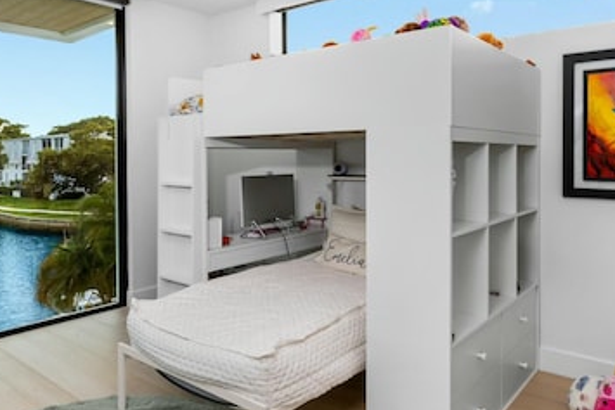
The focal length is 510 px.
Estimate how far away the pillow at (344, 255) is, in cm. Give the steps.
Edges: (318, 254), (365, 265)
Physical size: about 30.9 cm
Size in the image = sqrt((365 - 318)^2 + (265 - 254)^2) = 48 px
Depth = focal length * physical size / size in the image = 510 * 30.9 / 48 = 328.3 cm
